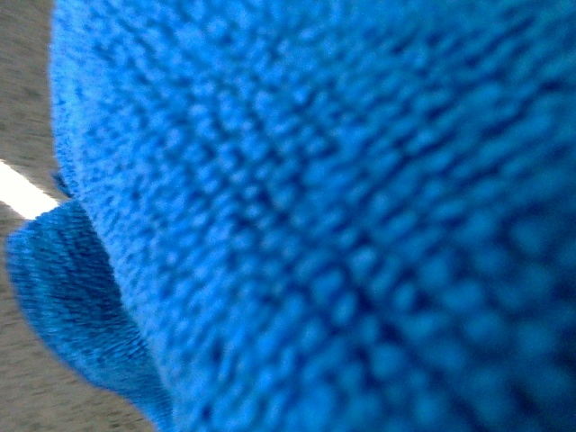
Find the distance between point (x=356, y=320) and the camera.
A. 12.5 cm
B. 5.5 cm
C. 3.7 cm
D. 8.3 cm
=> B
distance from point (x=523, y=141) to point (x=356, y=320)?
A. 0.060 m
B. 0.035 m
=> B
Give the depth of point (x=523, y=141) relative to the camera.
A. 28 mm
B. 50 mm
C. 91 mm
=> B
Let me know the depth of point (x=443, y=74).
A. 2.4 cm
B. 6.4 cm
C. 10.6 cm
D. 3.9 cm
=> D
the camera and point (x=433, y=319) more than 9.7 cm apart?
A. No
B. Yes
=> A
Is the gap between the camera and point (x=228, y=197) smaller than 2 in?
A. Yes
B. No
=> B
